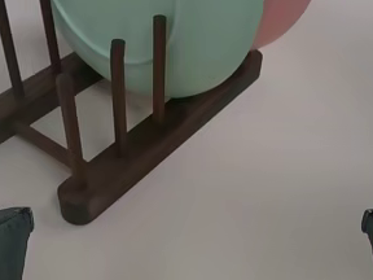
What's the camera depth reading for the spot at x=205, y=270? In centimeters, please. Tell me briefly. Its depth is about 26.0 centimeters.
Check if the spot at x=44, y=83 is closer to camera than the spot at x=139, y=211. no
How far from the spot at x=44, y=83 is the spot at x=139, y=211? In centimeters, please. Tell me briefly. Close to 11.9 centimeters.
